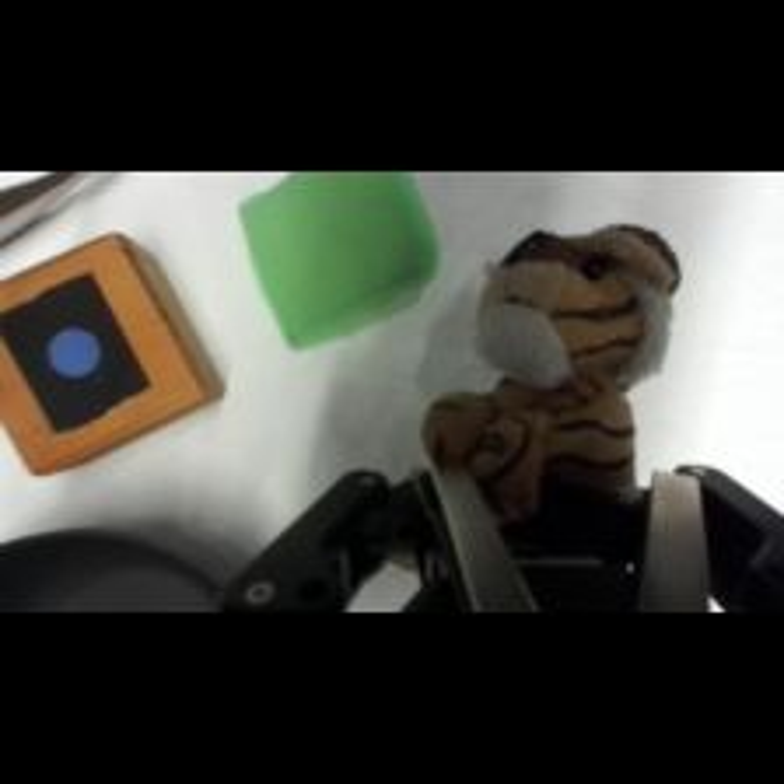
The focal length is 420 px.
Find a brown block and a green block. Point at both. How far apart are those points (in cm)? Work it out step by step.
Brown block: at (176, 376), depth ≈ 19.8 cm
Green block: at (334, 253), depth ≈ 20.2 cm
Difference in the image plane ≈ 9.4 cm
Depth difference = 20.2 − 19.8 = 0.4 cm
Distance = √(difference in the image plane² + depth difference²) = √(9.4² + 0.4²) = 9.4 cm
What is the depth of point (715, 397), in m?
0.270
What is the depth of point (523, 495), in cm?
11.3
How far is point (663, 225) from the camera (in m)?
0.263
